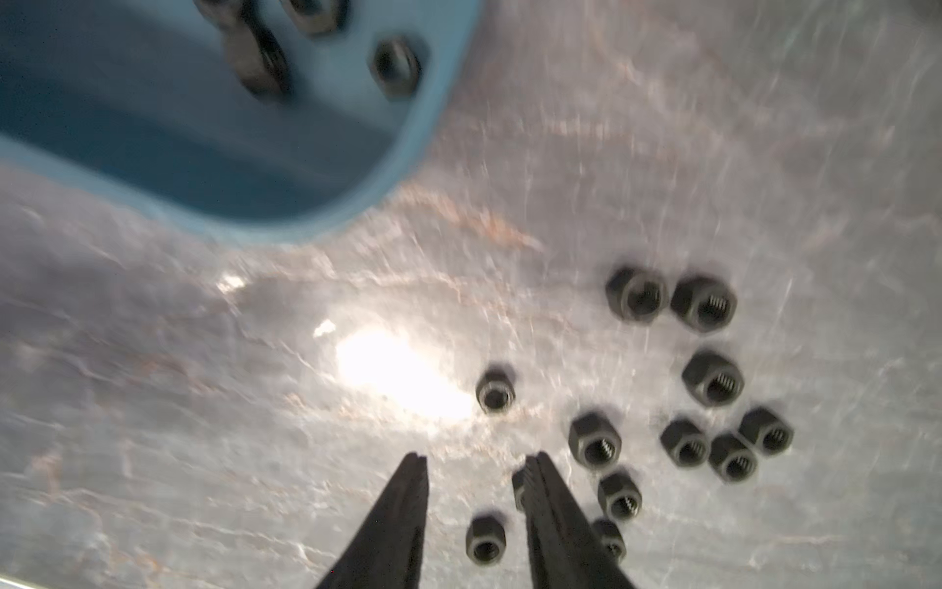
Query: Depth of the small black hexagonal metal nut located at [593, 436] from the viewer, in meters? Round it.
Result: 0.17 meters.
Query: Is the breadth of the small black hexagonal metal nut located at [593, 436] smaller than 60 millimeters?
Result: Yes.
